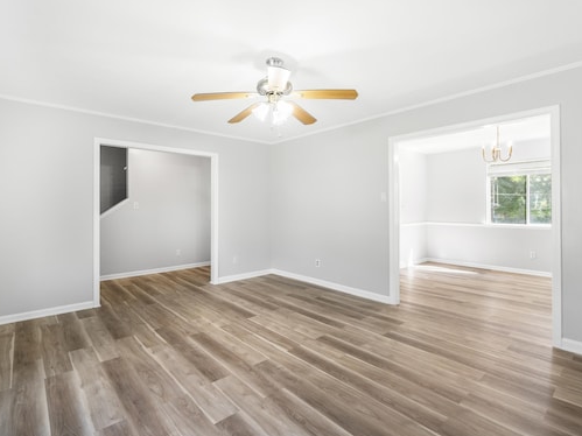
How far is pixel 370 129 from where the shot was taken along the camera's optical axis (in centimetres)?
414

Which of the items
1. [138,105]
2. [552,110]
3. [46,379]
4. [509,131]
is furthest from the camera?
[509,131]

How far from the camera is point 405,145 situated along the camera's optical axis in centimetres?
623

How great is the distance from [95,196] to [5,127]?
1.13m

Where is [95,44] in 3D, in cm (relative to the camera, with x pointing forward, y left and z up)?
(220, 150, 133)

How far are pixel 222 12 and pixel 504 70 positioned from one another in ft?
8.36

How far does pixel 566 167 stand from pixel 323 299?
3.00m

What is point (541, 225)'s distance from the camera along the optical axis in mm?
5685

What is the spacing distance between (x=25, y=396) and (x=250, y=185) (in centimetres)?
402

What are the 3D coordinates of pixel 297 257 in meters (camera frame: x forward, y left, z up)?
(5.32, -0.12, -0.69)

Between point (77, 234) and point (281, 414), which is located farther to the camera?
point (77, 234)

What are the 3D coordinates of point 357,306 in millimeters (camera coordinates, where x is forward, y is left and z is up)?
(3920, -865, -1142)

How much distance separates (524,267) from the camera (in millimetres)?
5751

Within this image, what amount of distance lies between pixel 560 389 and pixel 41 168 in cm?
533

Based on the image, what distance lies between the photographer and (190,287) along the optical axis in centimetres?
483

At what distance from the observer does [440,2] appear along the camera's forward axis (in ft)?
5.78

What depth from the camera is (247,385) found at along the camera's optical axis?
219 centimetres

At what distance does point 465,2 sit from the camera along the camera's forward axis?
1765 millimetres

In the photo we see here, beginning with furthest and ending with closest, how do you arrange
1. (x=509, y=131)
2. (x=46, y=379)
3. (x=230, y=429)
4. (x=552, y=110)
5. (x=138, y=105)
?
1. (x=509, y=131)
2. (x=138, y=105)
3. (x=552, y=110)
4. (x=46, y=379)
5. (x=230, y=429)

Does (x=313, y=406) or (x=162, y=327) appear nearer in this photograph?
(x=313, y=406)

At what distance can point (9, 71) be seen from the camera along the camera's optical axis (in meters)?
2.63

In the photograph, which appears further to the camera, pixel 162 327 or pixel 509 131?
pixel 509 131

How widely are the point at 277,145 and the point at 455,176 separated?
4259 mm
